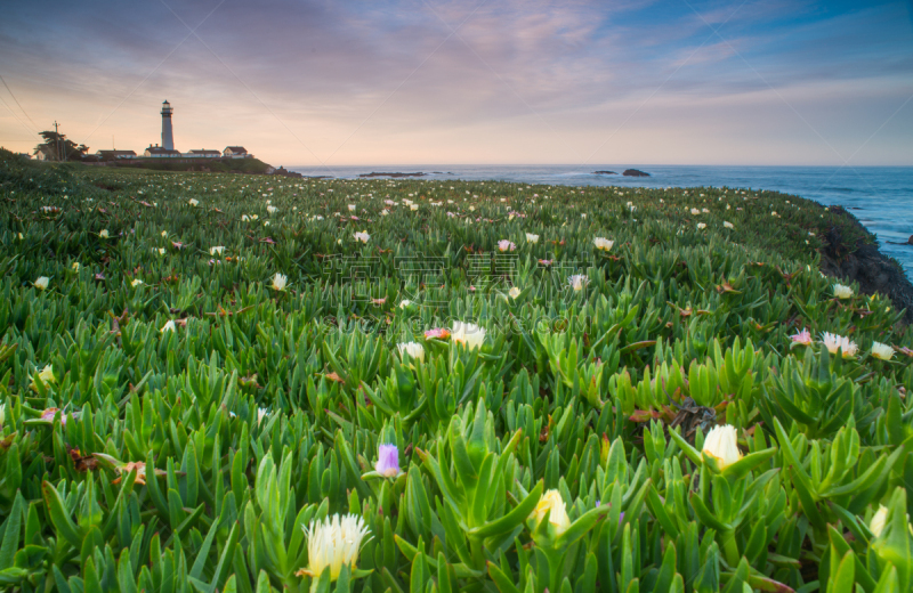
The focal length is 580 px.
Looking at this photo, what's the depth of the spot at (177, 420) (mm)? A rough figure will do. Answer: 589 mm
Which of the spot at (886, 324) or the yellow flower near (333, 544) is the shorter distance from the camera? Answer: the yellow flower near (333, 544)
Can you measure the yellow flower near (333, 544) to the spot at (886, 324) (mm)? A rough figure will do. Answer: 657 mm
